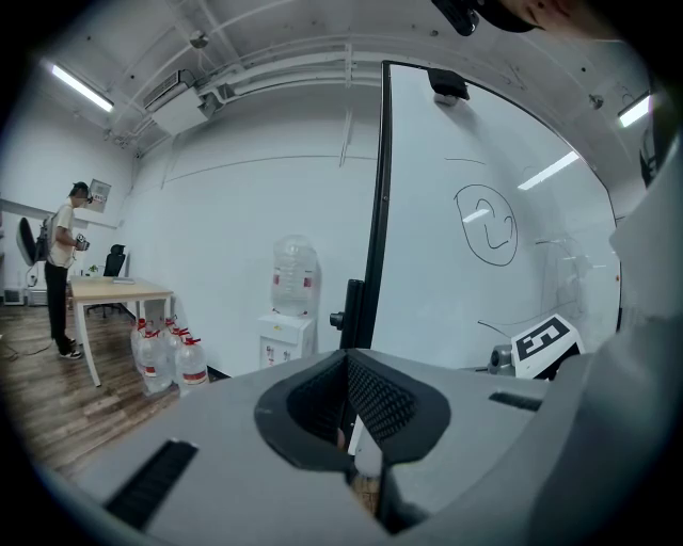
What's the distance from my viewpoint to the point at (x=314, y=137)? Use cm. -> 121.6 centimeters, roughly.
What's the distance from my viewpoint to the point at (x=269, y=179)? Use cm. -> 122.1 centimeters, roughly.
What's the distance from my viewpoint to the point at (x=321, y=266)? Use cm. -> 110.2 centimeters, roughly.
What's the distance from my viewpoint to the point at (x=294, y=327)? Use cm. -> 87.3 centimeters, roughly.
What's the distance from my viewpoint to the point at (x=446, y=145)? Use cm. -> 20.2 centimeters, roughly.
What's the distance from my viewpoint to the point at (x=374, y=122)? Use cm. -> 117.8 centimeters, roughly.
